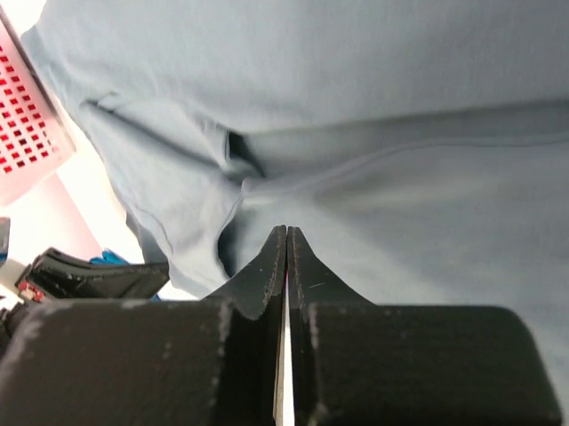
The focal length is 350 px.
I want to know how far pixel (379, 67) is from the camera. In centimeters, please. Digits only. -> 11.5
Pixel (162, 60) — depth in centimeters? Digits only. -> 18.4
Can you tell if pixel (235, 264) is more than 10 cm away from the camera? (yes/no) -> Yes.
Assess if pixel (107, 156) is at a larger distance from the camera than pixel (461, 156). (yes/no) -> Yes.
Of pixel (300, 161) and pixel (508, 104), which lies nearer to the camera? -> pixel (508, 104)
